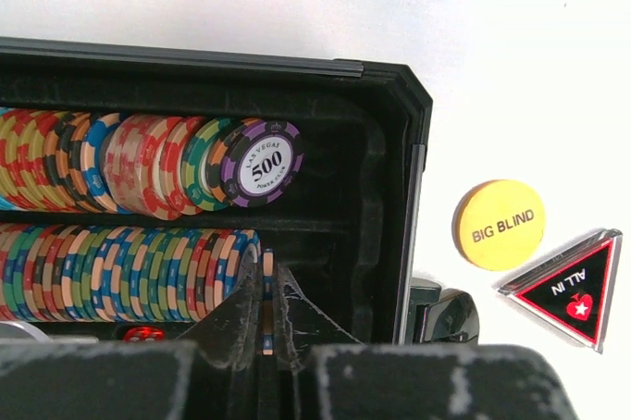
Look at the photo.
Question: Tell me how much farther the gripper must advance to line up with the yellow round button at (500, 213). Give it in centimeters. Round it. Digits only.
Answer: 5

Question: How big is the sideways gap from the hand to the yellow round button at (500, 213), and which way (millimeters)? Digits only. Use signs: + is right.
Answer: 118

